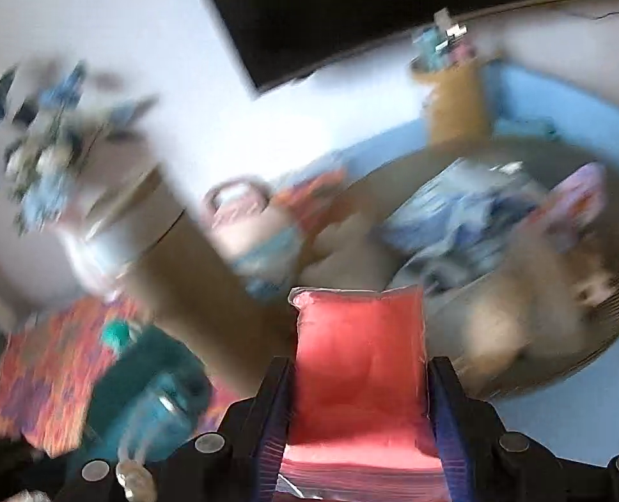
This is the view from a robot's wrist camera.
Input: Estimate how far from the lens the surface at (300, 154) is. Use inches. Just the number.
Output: 25.4
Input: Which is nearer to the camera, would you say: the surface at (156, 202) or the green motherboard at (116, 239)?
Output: Not in this picture
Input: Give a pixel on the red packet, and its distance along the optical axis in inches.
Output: (359, 375), 4.2 inches
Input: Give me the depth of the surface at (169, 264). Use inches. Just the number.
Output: 9.0
